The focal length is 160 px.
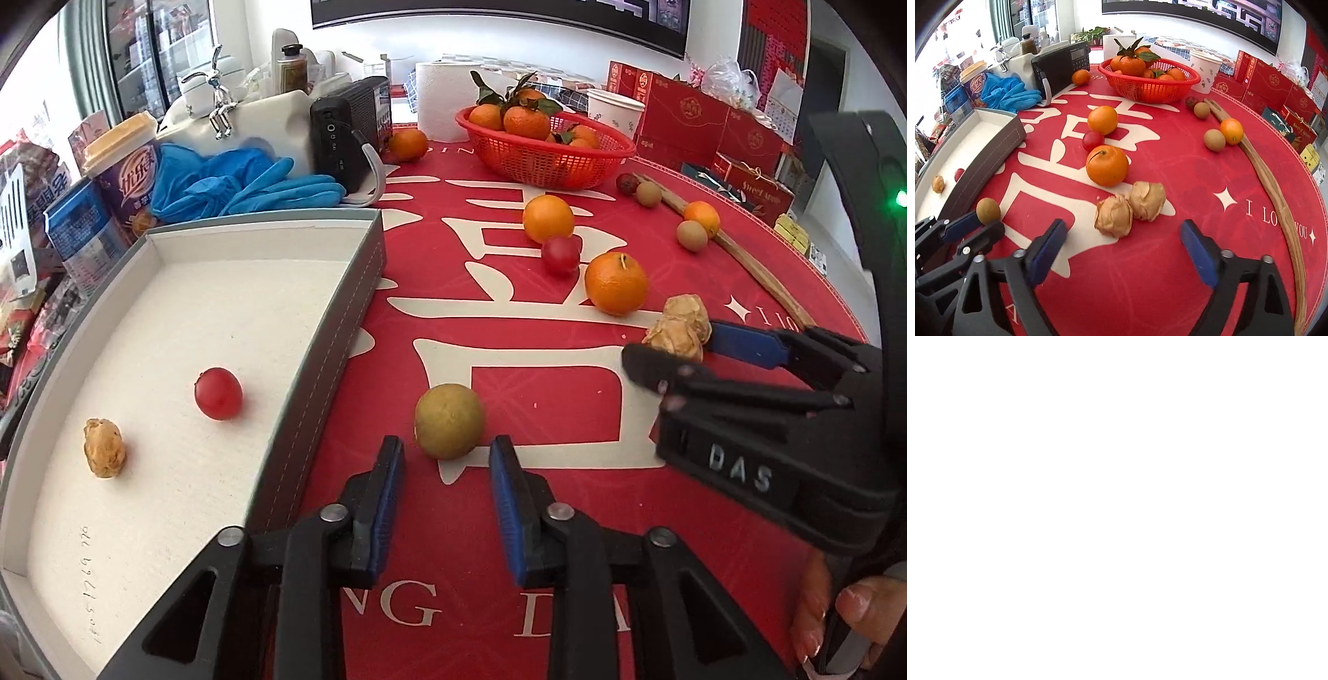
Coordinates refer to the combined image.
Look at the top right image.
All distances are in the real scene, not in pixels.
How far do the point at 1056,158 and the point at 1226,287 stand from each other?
6.98 inches

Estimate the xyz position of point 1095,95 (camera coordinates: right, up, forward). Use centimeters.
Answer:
(-4.7, 13.8, 24.5)

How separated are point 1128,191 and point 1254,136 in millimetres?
236

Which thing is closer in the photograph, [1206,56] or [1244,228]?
[1244,228]

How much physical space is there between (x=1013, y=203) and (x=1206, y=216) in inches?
7.07

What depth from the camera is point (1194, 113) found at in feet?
0.710

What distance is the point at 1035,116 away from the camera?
217 millimetres

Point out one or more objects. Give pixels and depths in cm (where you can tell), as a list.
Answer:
- orange (1107,165): 11.9 cm
- long wooden stick (1273,186)

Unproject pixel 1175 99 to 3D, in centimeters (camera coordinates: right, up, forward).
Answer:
(8.1, 11.9, 21.6)

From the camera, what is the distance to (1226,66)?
91.7cm

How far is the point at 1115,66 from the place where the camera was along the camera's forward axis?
0.228m

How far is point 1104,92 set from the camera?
0.254 m

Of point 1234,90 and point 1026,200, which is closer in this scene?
point 1026,200

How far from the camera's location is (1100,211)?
103mm

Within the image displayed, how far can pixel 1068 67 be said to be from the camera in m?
0.252

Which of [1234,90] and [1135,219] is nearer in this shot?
[1135,219]

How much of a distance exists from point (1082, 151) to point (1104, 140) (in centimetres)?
2.9

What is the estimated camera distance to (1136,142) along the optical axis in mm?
173
